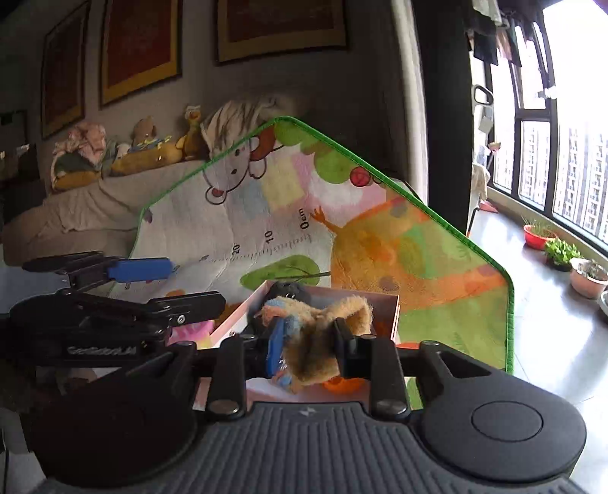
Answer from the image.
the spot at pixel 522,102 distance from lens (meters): 2.05
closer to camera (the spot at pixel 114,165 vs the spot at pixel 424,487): spot at pixel 424,487
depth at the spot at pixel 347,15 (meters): 1.01
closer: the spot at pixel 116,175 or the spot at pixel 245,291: spot at pixel 245,291
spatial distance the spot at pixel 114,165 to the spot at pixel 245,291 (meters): 1.38
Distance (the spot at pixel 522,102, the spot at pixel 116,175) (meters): 3.72
